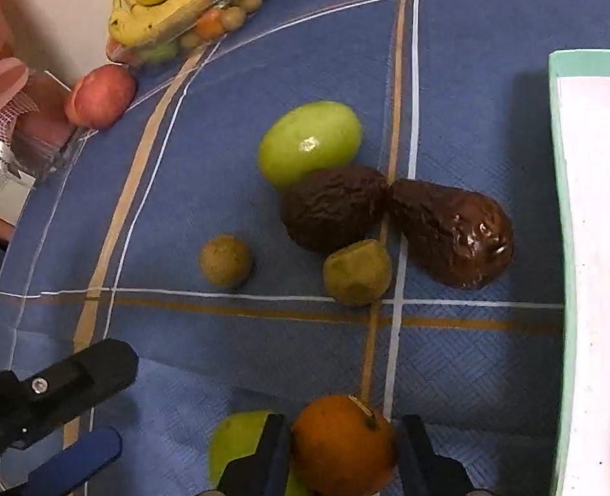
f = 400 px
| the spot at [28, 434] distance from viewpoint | 8.6 cm. |
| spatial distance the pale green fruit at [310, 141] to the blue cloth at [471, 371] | 11.3 cm. |
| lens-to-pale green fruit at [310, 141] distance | 16.8 cm. |
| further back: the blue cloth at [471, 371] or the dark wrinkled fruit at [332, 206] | The dark wrinkled fruit. |
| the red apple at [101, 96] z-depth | 38.4 cm. |
